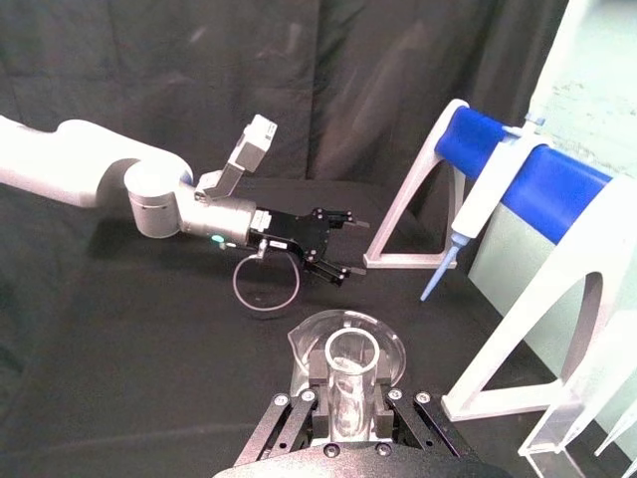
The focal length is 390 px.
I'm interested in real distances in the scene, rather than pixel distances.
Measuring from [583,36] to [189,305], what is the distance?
2.903 ft

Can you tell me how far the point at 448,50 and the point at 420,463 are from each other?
0.90 meters

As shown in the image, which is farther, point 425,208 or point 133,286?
point 425,208

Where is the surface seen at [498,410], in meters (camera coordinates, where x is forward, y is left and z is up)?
(0.423, -0.196, -0.186)

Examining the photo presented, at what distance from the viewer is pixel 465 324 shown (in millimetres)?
566

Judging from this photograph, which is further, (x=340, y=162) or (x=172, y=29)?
(x=340, y=162)

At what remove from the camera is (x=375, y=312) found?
560 millimetres

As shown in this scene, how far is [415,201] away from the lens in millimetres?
1034

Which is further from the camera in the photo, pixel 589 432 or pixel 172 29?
pixel 172 29

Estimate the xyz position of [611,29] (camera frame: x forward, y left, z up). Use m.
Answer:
(0.714, -0.538, 0.386)

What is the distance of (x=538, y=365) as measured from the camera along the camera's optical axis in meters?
0.51

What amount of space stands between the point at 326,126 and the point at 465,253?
0.52 meters

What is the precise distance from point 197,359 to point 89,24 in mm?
656

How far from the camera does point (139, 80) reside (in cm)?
76.7

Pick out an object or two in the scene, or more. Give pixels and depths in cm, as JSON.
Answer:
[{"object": "tube", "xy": [348, 399], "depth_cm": 16.1}]

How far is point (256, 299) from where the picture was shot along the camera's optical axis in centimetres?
54.2

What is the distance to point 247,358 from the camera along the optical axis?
45.4cm

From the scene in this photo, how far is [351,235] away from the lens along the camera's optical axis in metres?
0.74
